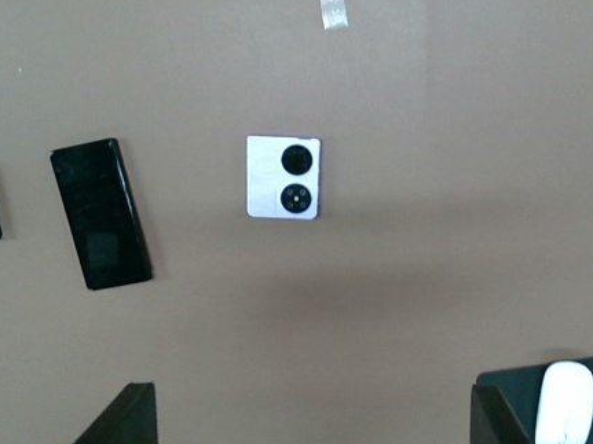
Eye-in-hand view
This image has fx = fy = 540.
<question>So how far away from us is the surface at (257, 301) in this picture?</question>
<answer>59.5 cm.</answer>
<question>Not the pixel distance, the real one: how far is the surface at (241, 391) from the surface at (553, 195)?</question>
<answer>40.5 cm.</answer>
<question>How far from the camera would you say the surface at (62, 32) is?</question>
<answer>55.3 cm.</answer>
